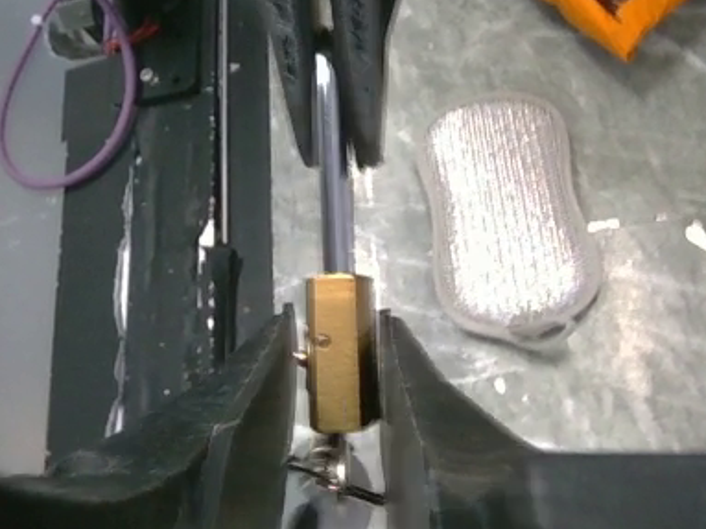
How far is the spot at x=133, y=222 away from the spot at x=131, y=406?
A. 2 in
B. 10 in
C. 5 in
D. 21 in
C
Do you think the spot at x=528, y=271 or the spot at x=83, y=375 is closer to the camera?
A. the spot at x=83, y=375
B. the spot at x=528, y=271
B
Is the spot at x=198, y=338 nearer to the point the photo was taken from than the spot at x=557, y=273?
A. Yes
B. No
B
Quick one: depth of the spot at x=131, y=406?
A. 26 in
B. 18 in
B
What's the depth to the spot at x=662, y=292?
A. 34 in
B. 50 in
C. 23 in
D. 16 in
D
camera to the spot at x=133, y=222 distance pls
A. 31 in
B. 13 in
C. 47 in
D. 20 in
D
